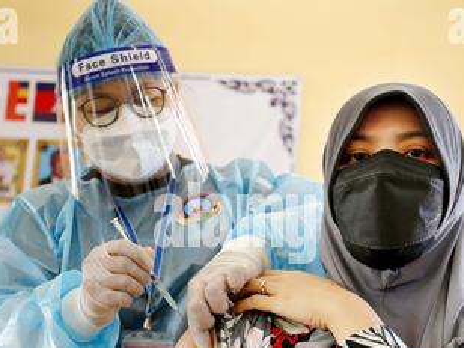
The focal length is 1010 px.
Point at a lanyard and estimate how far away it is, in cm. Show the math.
Position in the image: (158, 249)
Edge pixels: (149, 329), (172, 175)
Apparent size = sqrt((172 - 149)**2 + (329 - 175)**2) = 156 px
True size ~ 23.5 cm
Depth = focal length * true size / apparent size = 1010 * 23.5 / 156 = 152.1 cm
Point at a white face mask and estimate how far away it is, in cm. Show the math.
Position in the image: (130, 145)
Edge pixels: (85, 152), (175, 137)
Apparent size = sqrt((175 - 85)**2 + (152 - 137)**2) = 91 px
True size ~ 13.6 cm
Depth = focal length * true size / apparent size = 1010 * 13.6 / 91 = 150.9 cm
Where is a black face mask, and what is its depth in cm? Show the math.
Position in the image: (387, 208)
Edge pixels: (360, 261), (415, 158)
Apparent size = sqrt((415 - 360)**2 + (261 - 158)**2) = 117 px
True size ~ 14.5 cm
Depth = focal length * true size / apparent size = 1010 * 14.5 / 117 = 125.2 cm
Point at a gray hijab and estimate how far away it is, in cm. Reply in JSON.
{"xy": [406, 297], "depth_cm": 132.2}
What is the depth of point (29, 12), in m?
1.812
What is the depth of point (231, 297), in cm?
131.1
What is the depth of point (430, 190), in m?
1.263
